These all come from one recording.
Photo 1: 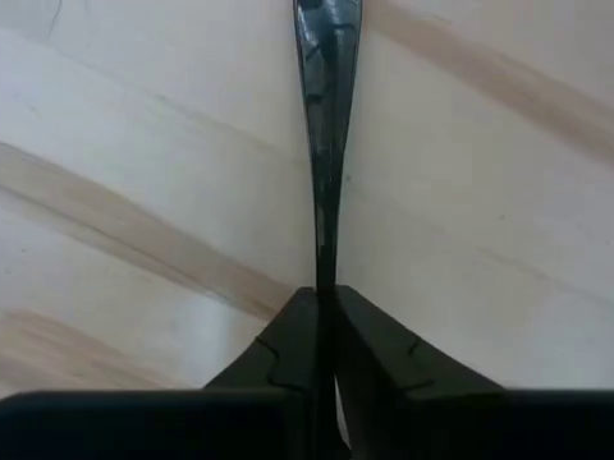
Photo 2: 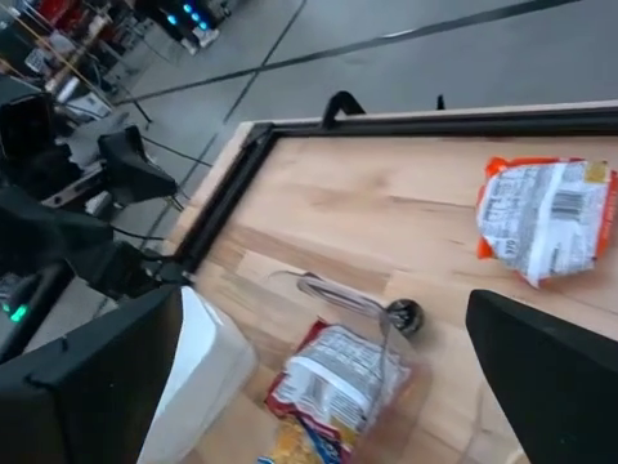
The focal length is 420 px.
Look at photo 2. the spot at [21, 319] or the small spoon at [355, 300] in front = small spoon at [355, 300]
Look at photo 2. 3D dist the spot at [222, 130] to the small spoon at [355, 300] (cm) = 305.1
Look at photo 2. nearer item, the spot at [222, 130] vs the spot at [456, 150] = spot at [456, 150]
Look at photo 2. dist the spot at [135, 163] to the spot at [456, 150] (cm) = 37.5
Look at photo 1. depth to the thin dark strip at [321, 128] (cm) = 10.3
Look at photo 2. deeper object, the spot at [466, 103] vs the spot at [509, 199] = spot at [466, 103]
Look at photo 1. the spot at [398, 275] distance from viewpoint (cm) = 11.3
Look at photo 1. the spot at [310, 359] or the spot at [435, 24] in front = spot at [310, 359]
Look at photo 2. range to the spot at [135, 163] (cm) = 32.7
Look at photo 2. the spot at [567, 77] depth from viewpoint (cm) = 157.9
